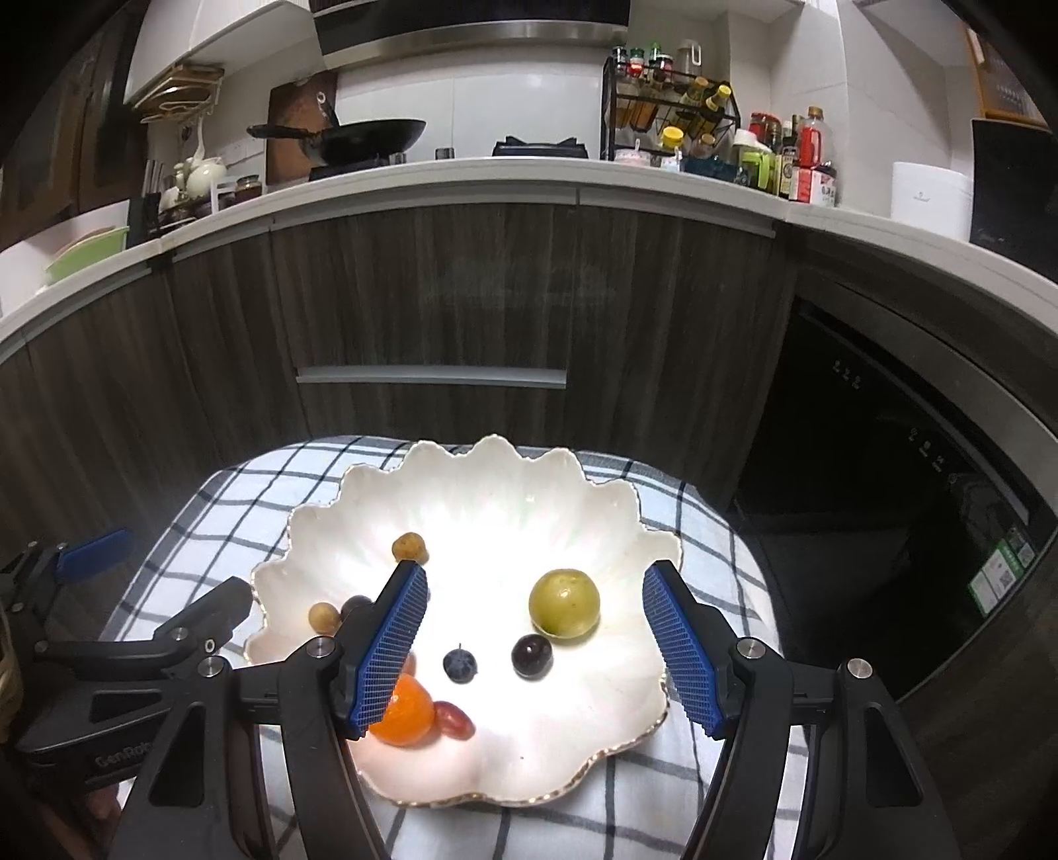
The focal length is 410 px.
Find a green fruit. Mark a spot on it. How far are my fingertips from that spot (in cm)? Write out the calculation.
Where the fingertips would meet: at (537, 568), depth ≈ 12.9 cm
Green fruit: at (563, 599), depth ≈ 24.5 cm
Ahead = object depth - fingertip depth = 24.5 - 12.9 = 11.6 cm
Right of the fingertips ≈ 1.7 cm
Down from the fingertips ≈ 5.3 cm
Straight-line distance = sqrt(ahead^2 + right^2 + down^2) = sqrt(11.6^2 + 1.7^2 + 5.3^2) = 12.9 cm
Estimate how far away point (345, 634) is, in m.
0.079
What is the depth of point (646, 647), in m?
0.222
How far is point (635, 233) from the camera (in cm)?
59.3
